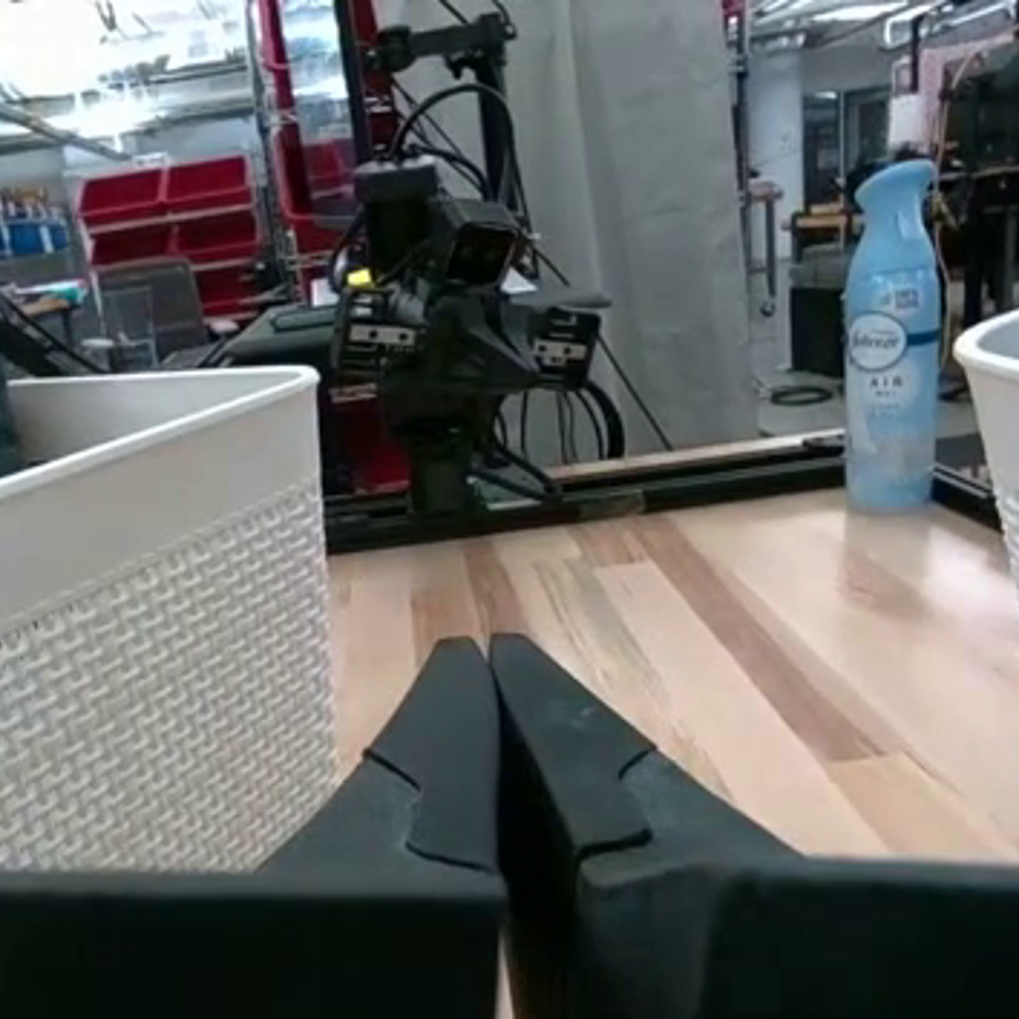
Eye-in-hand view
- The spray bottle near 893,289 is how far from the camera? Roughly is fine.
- 64 centimetres
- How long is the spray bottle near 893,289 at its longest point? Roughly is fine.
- 24 centimetres
